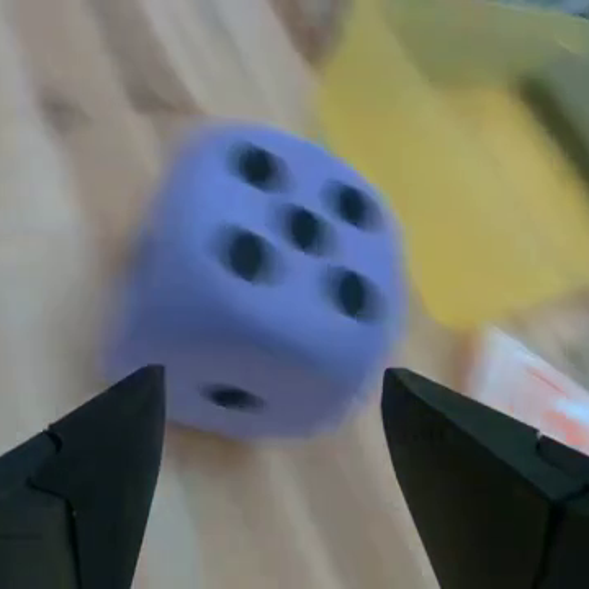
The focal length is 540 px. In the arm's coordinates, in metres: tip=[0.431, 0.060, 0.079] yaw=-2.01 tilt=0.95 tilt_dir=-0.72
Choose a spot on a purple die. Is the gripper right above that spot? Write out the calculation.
Purple die: at (260, 308)
Where the gripper would land: (156, 477)
Gap right in the picture ≈ 0.003 m
Gap up in the picture ≈ 0.027 m
Picture right, in the arm's axes = (cos(yaw), sin(yaw)) = (cos(-2.01), sin(-2.01)) = (-0.425, -0.905)
Picture up, in the arm's axes = (-sin(yaw), cos(yaw)) = (0.905, -0.425)
Move = gap right * picture right + gap up * picture up = 0.003 * (-0.425, -0.905) + 0.027 * (0.905, -0.425) = (0.023, -0.014) m
New position = tip + move = (0.431, 0.060) + (0.023, -0.014) = (0.454, 0.046) m
Distance to move = sqrt(0.023^2 + (-0.014)^2) = 0.027 m
Lined up (within 0.02 m)? 0.027 >= 0.02, so no
